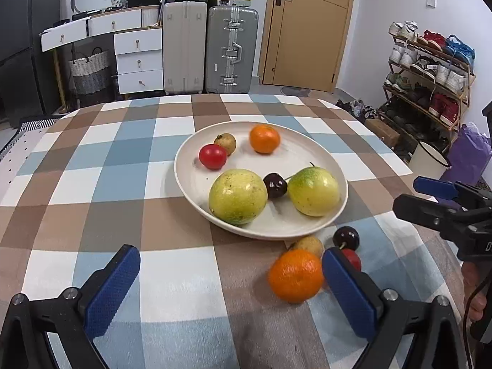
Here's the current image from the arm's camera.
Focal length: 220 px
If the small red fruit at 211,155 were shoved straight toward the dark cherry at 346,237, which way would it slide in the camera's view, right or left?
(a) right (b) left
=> (a)
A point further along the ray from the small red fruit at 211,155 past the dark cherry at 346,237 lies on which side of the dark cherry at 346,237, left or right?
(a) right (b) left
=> (a)
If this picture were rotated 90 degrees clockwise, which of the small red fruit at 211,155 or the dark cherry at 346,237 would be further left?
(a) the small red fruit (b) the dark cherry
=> (b)
